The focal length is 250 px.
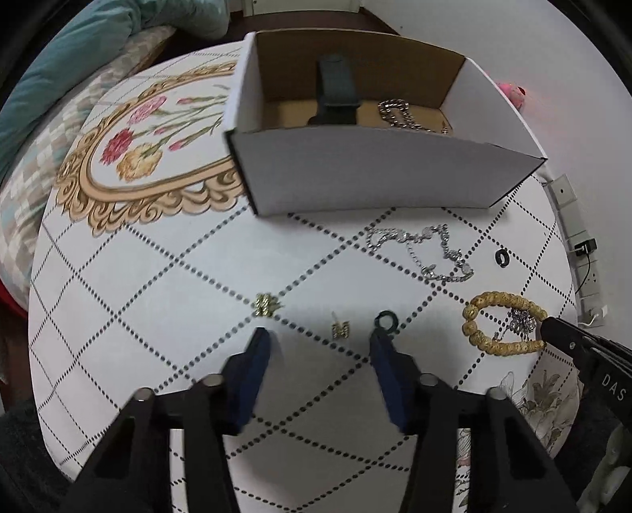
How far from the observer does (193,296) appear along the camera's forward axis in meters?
0.128

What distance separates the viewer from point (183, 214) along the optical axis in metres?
0.143

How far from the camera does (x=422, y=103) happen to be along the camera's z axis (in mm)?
184

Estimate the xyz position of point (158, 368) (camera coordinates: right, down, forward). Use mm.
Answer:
(-94, 65, 113)

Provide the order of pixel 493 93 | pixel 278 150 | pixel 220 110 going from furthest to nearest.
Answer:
pixel 220 110, pixel 493 93, pixel 278 150

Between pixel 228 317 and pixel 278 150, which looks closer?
pixel 278 150

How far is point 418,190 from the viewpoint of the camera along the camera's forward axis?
0.429ft

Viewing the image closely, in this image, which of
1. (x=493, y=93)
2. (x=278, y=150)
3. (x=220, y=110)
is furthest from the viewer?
(x=220, y=110)

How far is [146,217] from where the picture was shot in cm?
14.2

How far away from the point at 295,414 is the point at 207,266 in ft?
0.318

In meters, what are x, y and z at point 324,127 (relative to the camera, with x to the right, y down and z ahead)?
(0.003, -0.047, 0.081)

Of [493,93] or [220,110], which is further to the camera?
[220,110]

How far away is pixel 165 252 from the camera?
135 millimetres

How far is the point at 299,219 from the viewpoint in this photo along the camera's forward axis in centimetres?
14.5

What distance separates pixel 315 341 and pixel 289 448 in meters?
0.065

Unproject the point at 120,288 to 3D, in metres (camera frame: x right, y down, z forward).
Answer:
(-0.131, 0.019, 0.126)

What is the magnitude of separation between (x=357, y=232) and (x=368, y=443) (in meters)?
0.125

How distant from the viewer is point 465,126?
6.32 inches

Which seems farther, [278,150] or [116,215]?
[116,215]

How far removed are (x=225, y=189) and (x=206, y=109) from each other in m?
0.100

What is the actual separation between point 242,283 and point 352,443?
0.362 feet

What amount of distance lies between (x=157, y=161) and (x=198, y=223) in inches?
3.11

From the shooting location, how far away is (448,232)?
147 millimetres
